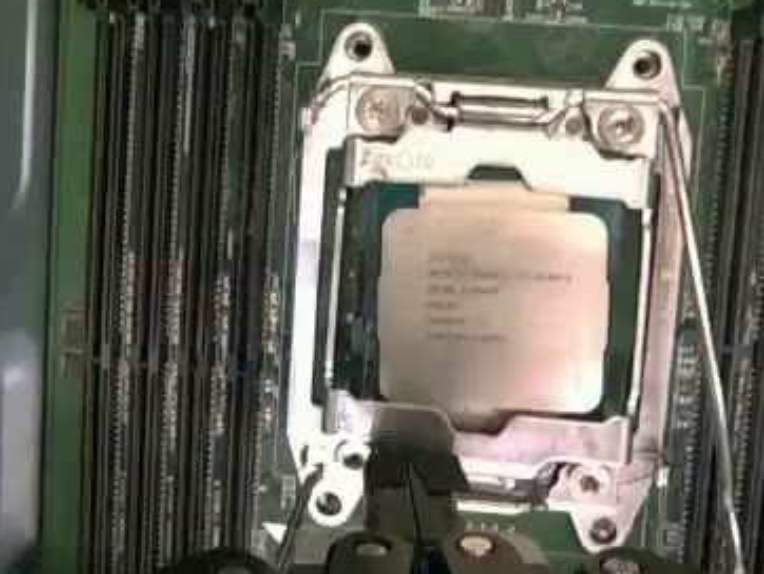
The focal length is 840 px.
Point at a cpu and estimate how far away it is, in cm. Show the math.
Location: (494, 304)
Edges: (378, 299), (608, 299)
Apparent size = 608 - 378 = 230 px
Real size ~ 4.4 cm
Distance from the camera = focal length * real size / apparent size = 840 * 4.4 / 230 = 16.1 cm
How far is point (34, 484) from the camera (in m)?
0.183
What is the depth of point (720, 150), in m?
0.164
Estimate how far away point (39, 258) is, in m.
0.176
